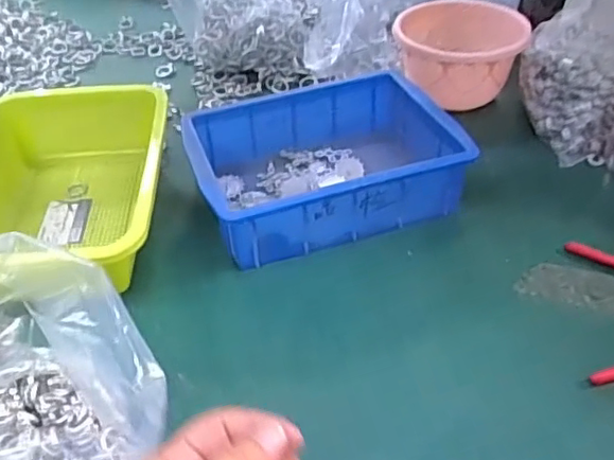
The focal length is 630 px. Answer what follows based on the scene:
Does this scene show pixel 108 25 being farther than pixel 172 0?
Yes

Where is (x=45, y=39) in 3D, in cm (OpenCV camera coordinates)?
(-37.6, -27.4, 87.7)

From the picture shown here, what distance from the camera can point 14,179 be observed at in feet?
2.082

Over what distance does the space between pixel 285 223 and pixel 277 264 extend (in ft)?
0.146

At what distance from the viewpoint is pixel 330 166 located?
2.100 feet

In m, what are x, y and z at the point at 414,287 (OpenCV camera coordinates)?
(0.089, 0.048, 0.533)

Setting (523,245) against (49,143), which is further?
(49,143)

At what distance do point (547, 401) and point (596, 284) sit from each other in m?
0.120

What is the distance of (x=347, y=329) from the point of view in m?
0.504

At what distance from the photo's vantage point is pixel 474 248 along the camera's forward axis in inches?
22.37

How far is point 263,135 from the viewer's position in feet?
2.159

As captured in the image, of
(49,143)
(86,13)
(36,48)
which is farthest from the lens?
(86,13)

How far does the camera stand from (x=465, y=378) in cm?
47.2

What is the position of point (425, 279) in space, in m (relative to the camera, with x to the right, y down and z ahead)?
(0.100, 0.042, 0.540)

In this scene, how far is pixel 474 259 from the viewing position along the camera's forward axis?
55.9 cm

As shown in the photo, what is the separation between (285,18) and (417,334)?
475 mm

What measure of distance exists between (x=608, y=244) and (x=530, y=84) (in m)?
0.185

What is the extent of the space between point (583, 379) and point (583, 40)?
353mm

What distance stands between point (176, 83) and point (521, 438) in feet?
1.897

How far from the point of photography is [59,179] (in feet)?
2.190

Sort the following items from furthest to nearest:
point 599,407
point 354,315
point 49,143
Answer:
point 49,143
point 354,315
point 599,407

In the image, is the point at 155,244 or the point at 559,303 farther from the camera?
the point at 155,244

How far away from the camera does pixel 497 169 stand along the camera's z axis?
0.662 metres
